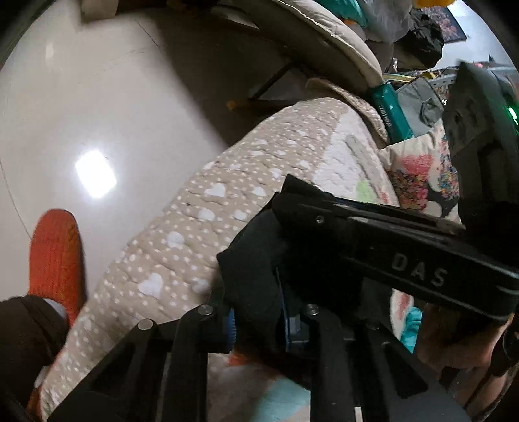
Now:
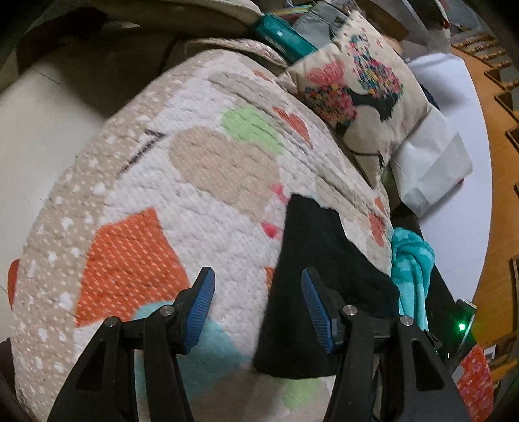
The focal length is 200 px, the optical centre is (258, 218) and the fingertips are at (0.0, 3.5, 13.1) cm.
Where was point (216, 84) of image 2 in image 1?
[349, 148]
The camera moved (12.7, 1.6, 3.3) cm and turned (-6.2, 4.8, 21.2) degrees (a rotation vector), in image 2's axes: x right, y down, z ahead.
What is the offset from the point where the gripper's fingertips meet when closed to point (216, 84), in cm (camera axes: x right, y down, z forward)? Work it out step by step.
Match in image 1: (349, 148)
Lens distortion: too large to triangulate
Estimated depth ≈ 23.6 cm
Right of the camera ≈ -6.1 cm
Down from the camera ≈ -19.3 cm
Offset = (right, down, depth) − fingertips = (-6.1, -19.3, 23.6) − (0.0, 3.5, 13.1) = (-6.1, -22.8, 10.5) cm
Between the fingers? no
